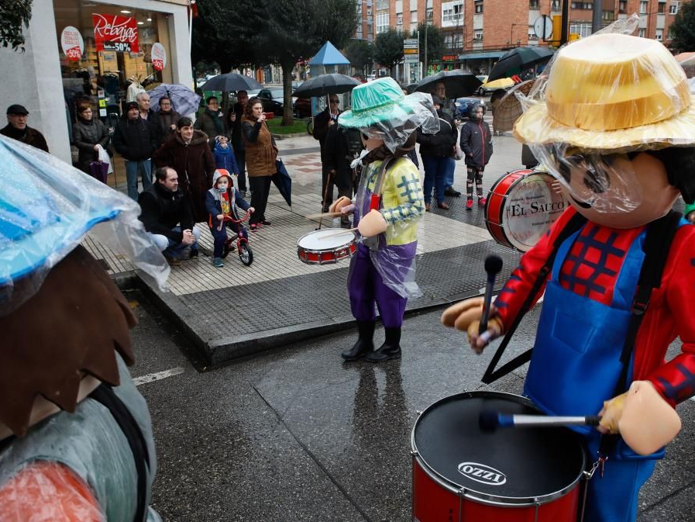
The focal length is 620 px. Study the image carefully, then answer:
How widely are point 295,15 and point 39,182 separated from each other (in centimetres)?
2198

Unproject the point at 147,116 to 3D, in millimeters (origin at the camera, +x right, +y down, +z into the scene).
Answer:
(-3182, -2295, 9839)

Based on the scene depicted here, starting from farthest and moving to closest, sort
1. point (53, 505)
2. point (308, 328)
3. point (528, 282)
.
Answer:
point (308, 328), point (528, 282), point (53, 505)

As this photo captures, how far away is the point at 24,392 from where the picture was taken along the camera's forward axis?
48.4 inches

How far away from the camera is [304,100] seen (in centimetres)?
2597

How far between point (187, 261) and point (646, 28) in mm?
64363

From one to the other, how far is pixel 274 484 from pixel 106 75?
10540mm

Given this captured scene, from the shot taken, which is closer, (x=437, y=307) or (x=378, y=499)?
(x=378, y=499)

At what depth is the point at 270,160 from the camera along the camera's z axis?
8533 mm

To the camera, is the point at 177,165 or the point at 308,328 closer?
the point at 308,328

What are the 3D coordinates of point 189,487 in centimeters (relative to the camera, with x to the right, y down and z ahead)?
(-81, 116, 318)

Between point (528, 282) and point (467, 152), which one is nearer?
point (528, 282)

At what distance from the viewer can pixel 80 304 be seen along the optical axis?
1373mm

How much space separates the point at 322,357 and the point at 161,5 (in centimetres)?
996

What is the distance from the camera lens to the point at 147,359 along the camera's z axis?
4763 millimetres

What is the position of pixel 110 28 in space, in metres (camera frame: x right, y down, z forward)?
(-4.39, -4.31, 11.45)

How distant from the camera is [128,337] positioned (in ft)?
4.85

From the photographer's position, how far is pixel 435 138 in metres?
9.05

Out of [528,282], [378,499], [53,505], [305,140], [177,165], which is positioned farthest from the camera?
[305,140]

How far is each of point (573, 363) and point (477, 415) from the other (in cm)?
36

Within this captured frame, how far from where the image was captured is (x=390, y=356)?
14.9 feet

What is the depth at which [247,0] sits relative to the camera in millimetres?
21170

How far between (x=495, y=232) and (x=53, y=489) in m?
3.40
